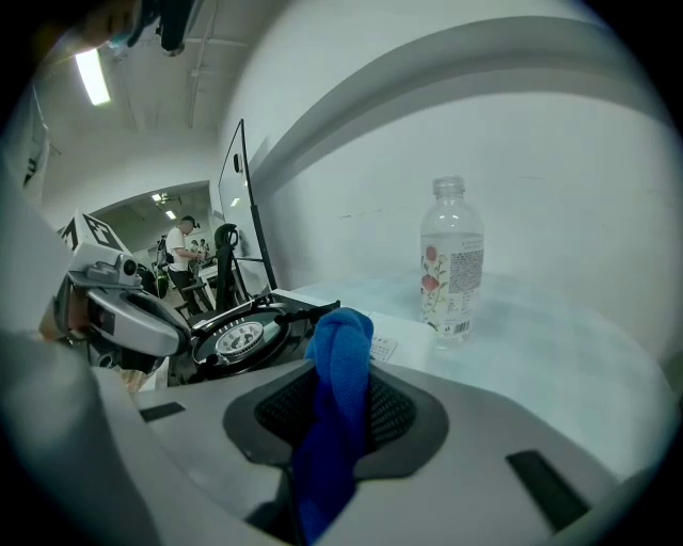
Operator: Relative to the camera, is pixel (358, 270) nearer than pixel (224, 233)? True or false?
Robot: true
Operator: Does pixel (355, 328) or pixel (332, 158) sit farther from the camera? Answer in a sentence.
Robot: From the camera's viewpoint, the farther of pixel (355, 328) and pixel (332, 158) is pixel (332, 158).
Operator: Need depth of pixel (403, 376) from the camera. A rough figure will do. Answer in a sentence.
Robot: The distance from the camera to pixel (403, 376) is 7cm.
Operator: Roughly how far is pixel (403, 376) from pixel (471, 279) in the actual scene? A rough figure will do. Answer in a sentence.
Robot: Pixel (403, 376) and pixel (471, 279) are 17cm apart.
